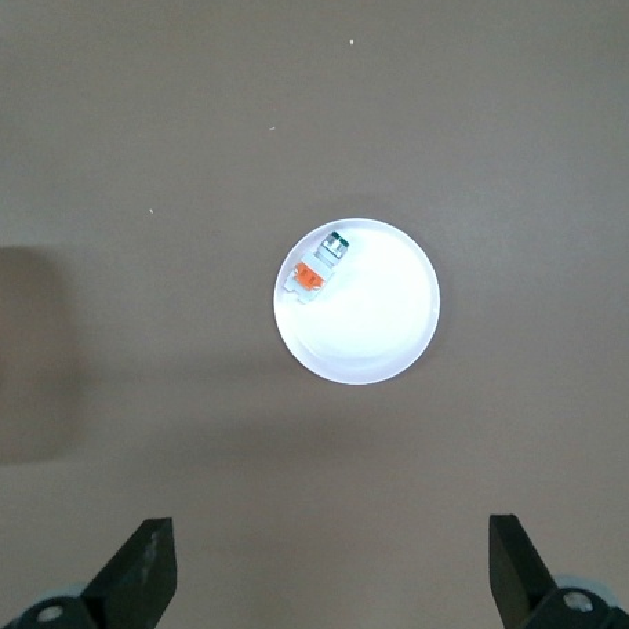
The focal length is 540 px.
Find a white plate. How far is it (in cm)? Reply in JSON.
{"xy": [368, 323], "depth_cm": 61.0}
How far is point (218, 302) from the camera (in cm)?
61.3
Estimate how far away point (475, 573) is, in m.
0.630
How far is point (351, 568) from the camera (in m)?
0.634
